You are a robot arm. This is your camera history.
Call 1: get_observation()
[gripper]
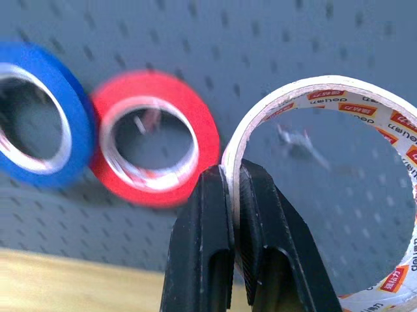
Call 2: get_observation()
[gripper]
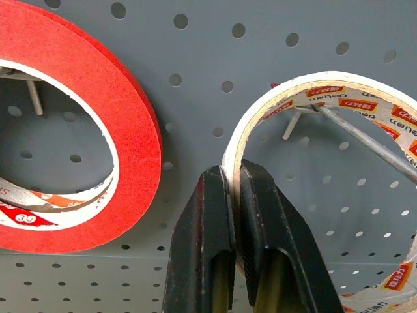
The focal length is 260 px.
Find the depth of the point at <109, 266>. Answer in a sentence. It's 7.7 inches away.
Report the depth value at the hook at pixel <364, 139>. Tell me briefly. Close to 3.9 inches.
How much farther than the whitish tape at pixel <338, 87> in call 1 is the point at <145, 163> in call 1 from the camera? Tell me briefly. Close to 5.6 inches.
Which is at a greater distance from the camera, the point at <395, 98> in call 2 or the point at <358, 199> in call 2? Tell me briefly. Probably the point at <358, 199> in call 2.
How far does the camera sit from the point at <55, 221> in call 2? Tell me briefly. Roughly 5.5 inches from the viewpoint.
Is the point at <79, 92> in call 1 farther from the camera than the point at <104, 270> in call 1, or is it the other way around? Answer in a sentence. My answer is the point at <104, 270> in call 1.
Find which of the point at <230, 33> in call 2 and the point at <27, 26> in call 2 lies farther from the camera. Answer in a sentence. That would be the point at <230, 33> in call 2.
